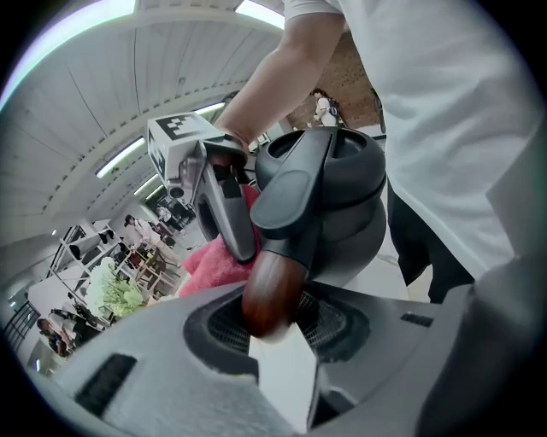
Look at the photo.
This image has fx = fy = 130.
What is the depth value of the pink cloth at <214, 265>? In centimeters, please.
Estimated at 10.0 cm.
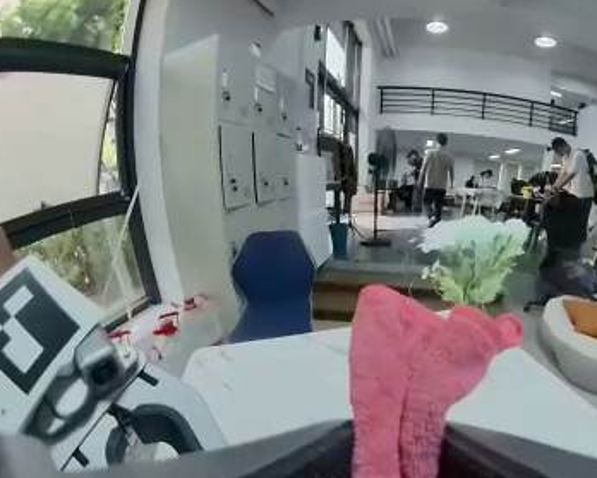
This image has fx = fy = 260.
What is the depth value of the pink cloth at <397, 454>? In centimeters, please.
Estimated at 6.8 cm.
